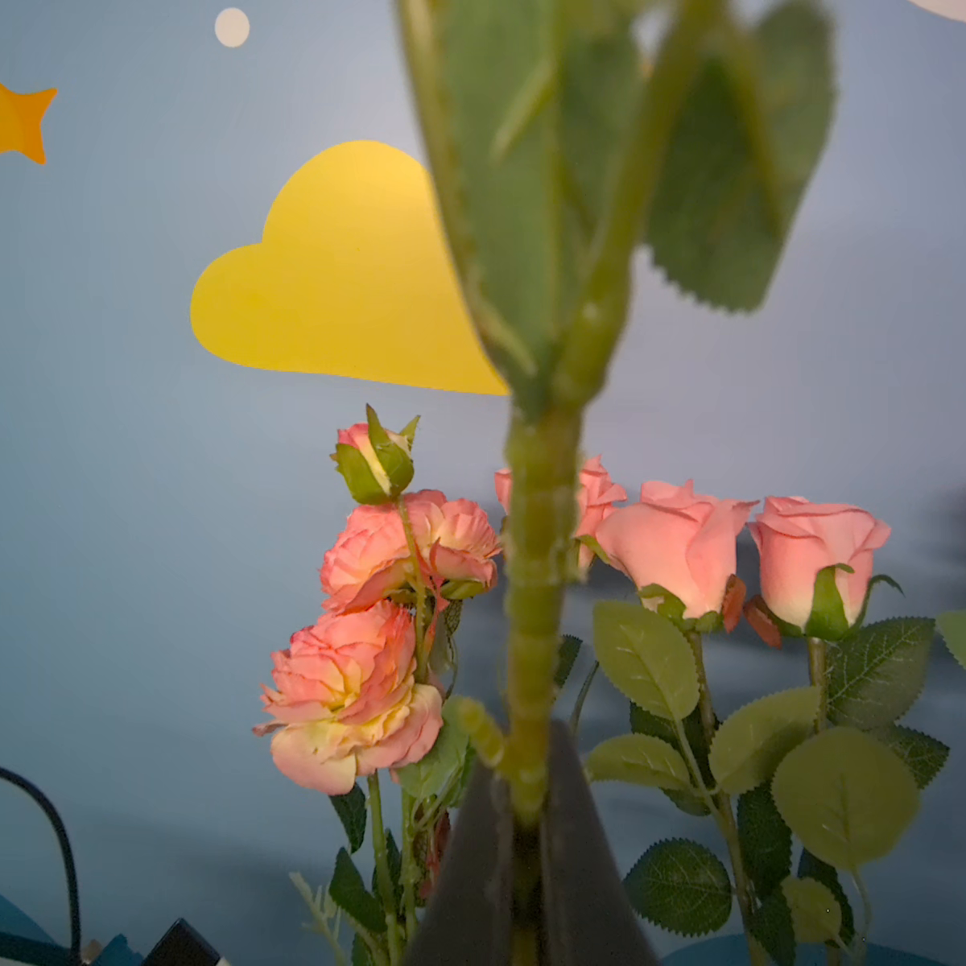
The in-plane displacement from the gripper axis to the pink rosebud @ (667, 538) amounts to 6.4 cm to the right and 4.1 cm down.
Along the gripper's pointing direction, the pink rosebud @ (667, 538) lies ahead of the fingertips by 12.8 cm.
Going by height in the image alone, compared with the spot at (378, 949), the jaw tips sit higher.
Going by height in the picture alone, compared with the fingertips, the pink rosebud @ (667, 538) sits higher.
